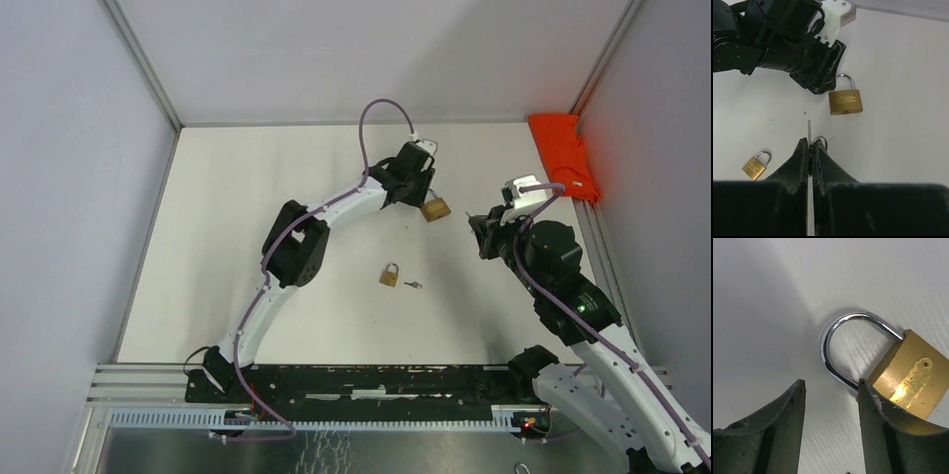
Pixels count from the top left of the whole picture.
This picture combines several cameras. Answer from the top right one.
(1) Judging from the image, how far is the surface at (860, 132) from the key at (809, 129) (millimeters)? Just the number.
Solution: 105
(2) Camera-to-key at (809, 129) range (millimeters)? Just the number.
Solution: 440
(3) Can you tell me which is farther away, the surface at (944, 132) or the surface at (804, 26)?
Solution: surface at (944, 132)
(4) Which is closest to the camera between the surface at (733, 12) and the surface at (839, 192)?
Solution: surface at (839, 192)
